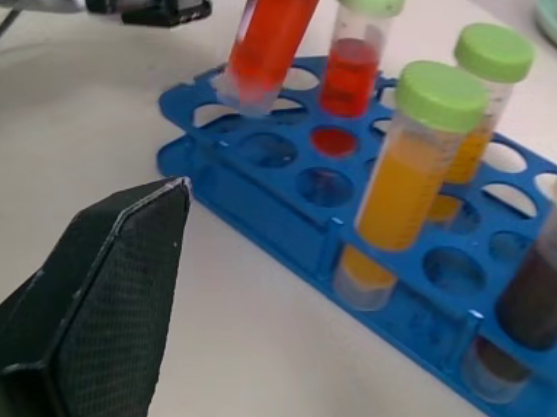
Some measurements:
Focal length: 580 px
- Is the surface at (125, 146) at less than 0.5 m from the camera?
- Yes.
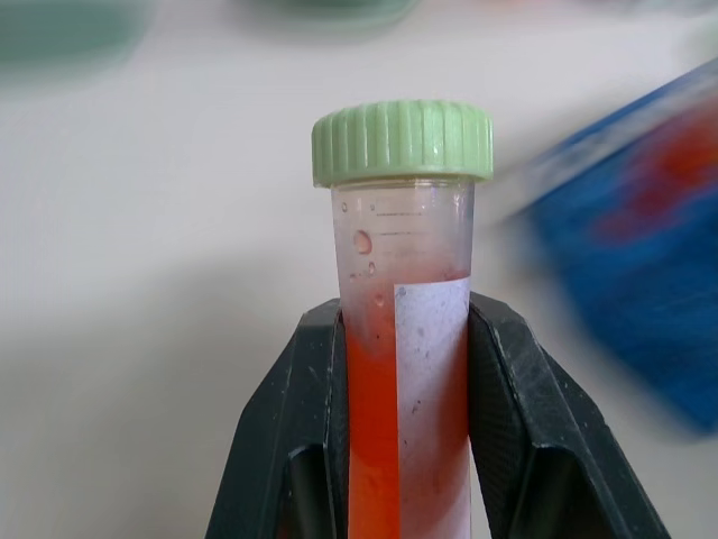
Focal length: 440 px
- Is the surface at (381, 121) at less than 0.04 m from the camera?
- No.
